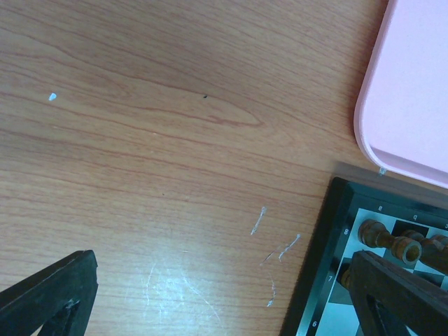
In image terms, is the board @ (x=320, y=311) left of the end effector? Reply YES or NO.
NO
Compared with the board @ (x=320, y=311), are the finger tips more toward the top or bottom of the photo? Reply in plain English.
The finger tips are closer to the top edge than the board @ (x=320, y=311).
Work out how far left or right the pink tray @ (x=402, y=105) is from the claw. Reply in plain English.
The left/right gap between the gripper fingers and the pink tray @ (x=402, y=105) measures 121 millimeters to the right.
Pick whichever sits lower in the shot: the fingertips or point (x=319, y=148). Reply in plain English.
In the shot, the fingertips appear lower than point (x=319, y=148).
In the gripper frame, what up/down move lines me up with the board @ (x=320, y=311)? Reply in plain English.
The up/down offset of the board @ (x=320, y=311) from the tool axis, in the end effector's frame, is 84 millimeters down.
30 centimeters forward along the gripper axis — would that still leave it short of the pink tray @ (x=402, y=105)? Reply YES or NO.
NO
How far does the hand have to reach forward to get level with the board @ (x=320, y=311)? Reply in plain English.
The approach depth from the fingertips to the board @ (x=320, y=311) is about 48 millimeters.
